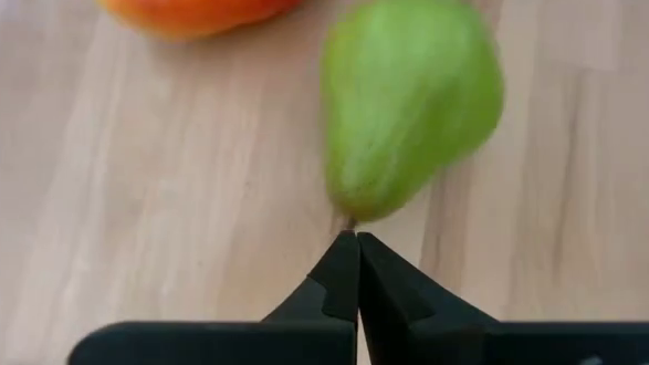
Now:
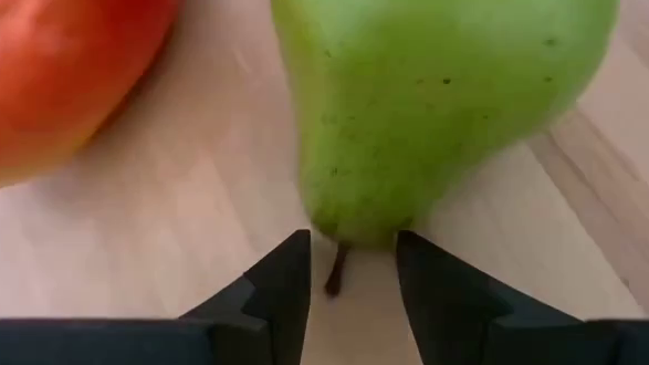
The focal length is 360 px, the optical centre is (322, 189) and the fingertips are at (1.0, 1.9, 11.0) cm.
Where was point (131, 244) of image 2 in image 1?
[184, 111]
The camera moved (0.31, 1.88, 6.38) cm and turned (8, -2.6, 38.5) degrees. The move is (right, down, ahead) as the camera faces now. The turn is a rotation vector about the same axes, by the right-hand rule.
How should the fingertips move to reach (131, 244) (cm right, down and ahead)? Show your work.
In image 1: (184, 111)
Lens distortion: small
Corrected for the turn = (184, 111) rotated by (-8, 2.6, -38.5) degrees = (200, 255)
Disparity in x = 200 − 131 = 69 px
Pixels from centre = 200 − 322 = -122 px
Depth = (focal length × move right − pixels from centre × move ahead) ÷ disparity = (360 × 0.31 − (-122) × 6.38) ÷ 69 = (111.6 − (-778.36)) ÷ 69 = 889.96 ÷ 69 = 12.9 cm
Right of the camera = (x − centre x) × depth ÷ focal length = (131 − 322) × 12.9 ÷ 360 = -6.8 cm
Down from the camera = (y − centre y) × depth ÷ focal length = (244 − 189) × 12.9 ÷ 360 = 2.0 cm
Offset = (right, down, depth) − fingertips = (-6.8, 2.0, 12.9) − (1.0, 1.9, 11.0) = (-7.8, 0.1, 1.9) cm
Between the fingers? no
